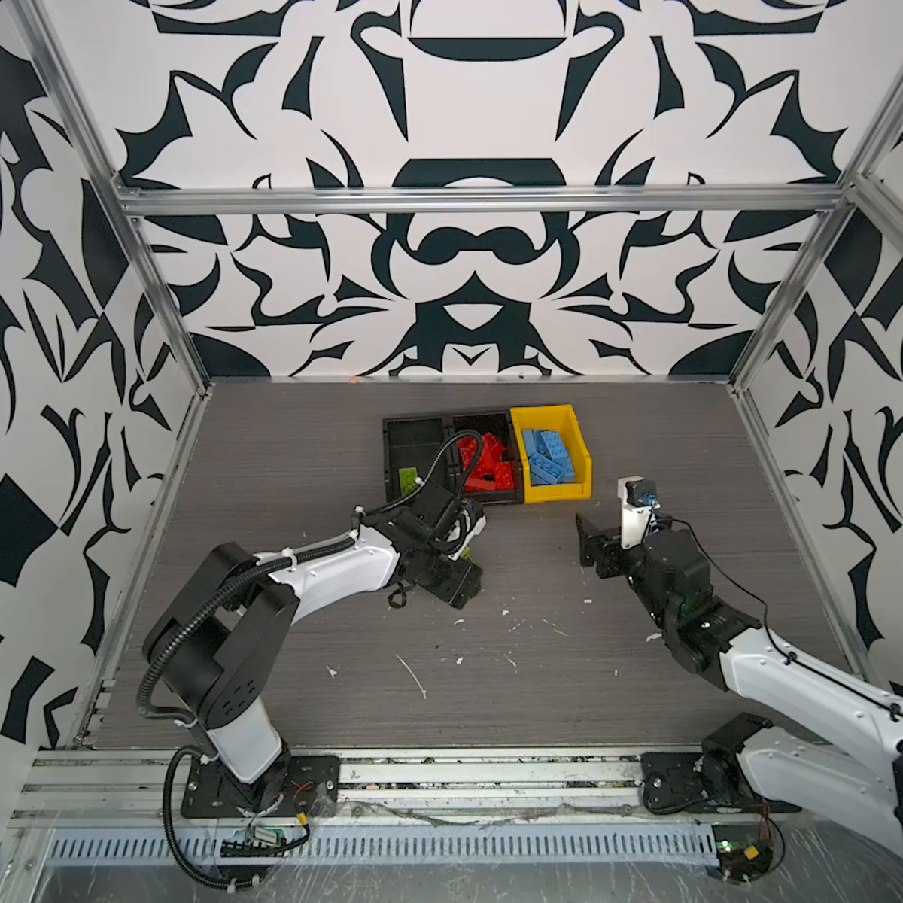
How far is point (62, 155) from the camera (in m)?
0.851
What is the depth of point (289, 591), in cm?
48.4
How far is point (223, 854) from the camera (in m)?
0.723
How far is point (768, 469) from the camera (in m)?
1.152
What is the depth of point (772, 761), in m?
0.606
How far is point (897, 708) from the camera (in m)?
0.474
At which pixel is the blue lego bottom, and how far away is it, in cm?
(551, 463), 104.7 cm
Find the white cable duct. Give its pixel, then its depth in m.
(593, 844), 0.717 m
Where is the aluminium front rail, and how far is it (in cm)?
(59, 789), 76.5 cm
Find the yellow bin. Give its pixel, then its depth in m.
(557, 462), 1.060 m
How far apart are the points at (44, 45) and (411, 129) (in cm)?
50.4
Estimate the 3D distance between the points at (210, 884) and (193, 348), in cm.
93.2
